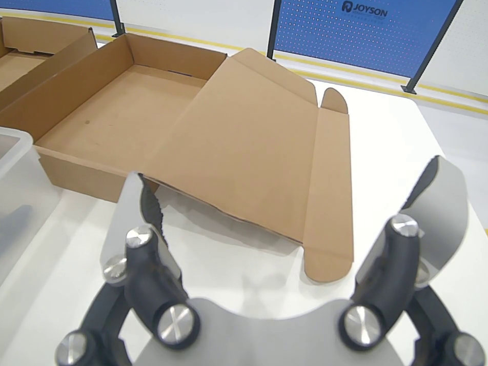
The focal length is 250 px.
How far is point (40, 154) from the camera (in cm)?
25.8
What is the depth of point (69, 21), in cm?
229.3
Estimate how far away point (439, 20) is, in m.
2.038
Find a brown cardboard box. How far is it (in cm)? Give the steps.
Location: (237, 133)
Edge pixels: (50, 79), (350, 189)
Apparent size = √((350 - 50)² + (189 - 79)²) = 320 px
Actual size ≈ 48.4 cm
Depth = focal length × actual size / apparent size = 250 × 48.4 / 320 = 37.8 cm
